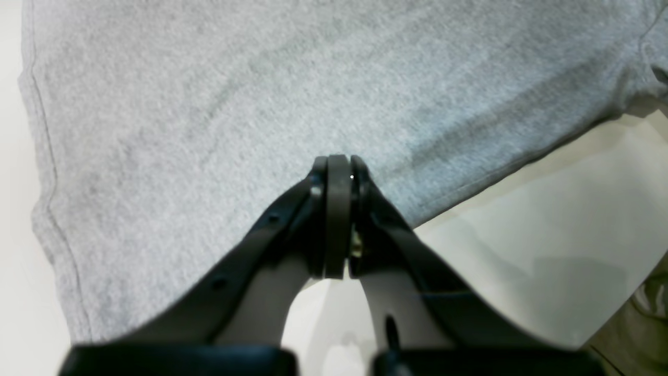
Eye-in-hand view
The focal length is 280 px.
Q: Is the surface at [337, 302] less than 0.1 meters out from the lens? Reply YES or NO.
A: NO
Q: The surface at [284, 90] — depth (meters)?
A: 0.220 meters
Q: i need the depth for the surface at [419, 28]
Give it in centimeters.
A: 22.1 centimeters
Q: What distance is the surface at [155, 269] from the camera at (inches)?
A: 7.5 inches
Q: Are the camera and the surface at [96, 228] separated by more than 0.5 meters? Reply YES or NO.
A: NO
